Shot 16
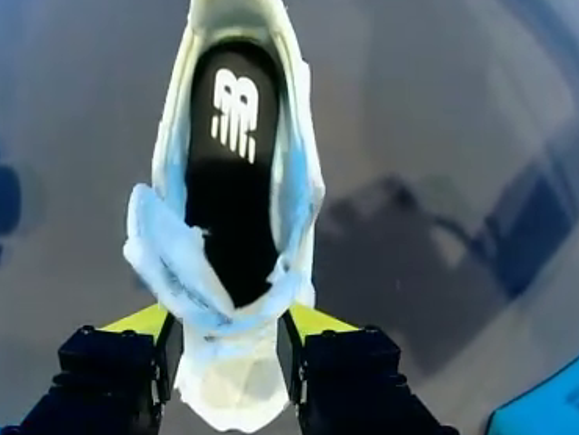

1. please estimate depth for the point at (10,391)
Around 23.0 cm.
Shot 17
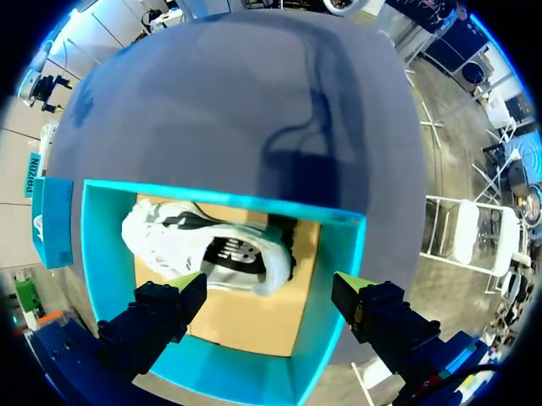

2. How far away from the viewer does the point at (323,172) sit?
Around 28.3 cm.
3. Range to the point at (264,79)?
Around 29.4 cm.
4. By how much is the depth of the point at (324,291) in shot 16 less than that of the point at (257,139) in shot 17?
3.8 cm.
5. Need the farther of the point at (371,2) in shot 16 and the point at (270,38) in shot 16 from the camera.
The point at (371,2) in shot 16.
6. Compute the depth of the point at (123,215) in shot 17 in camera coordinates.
Around 25.7 cm.
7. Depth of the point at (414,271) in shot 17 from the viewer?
Around 26.7 cm.
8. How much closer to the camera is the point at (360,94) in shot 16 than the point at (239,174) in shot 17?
3.8 cm.
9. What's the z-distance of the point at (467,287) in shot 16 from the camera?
Around 26.2 cm.
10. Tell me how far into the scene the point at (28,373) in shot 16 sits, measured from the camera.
Around 23.2 cm.
